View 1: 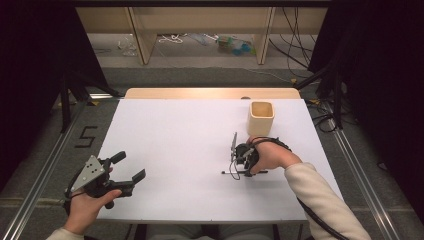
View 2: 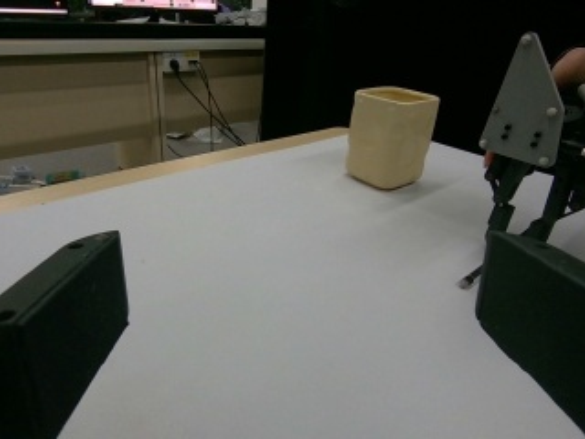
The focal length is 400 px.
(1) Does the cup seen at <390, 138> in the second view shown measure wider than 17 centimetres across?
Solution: no
